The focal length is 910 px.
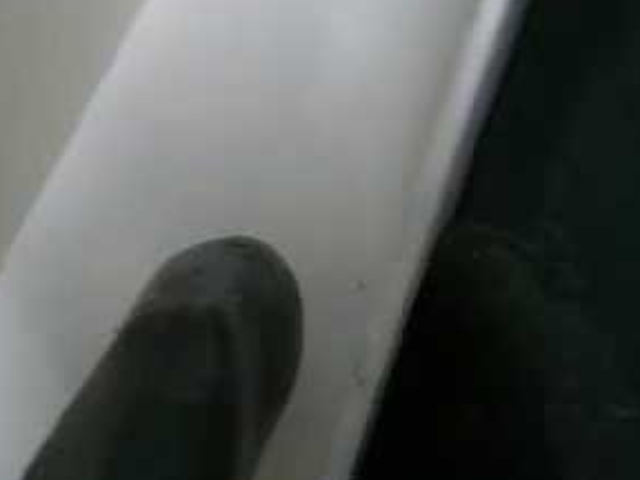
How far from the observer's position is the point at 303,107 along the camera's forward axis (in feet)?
0.443

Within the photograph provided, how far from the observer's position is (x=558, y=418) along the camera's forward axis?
67 millimetres

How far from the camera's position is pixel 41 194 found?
0.132 metres

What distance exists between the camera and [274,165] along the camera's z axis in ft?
0.430

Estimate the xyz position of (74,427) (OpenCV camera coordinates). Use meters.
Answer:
(-0.018, 0.014, 0.067)

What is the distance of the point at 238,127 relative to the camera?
135 mm

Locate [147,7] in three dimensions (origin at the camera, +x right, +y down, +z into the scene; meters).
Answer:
(-0.028, -0.037, 0.143)

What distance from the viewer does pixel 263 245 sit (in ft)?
0.372

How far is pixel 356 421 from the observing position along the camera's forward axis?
0.071 meters

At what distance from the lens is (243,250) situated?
107 millimetres

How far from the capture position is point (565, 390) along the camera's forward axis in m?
0.068
